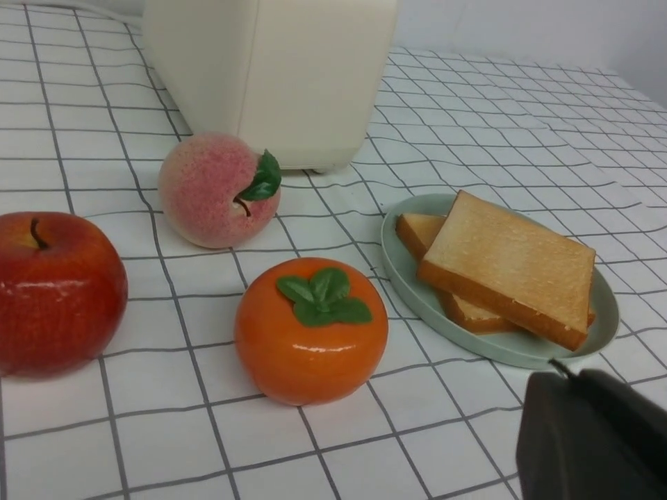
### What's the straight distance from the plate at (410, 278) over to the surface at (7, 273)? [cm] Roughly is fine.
I'd say 27 cm.

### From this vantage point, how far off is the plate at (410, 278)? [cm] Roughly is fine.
Maybe 45 cm.

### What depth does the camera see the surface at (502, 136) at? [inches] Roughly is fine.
The surface at (502, 136) sits about 29 in away.

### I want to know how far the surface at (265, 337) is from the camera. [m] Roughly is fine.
It's about 0.30 m away.

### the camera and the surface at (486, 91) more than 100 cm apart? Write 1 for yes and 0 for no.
0

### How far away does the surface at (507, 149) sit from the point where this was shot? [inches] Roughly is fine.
The surface at (507, 149) sits about 28 in away.

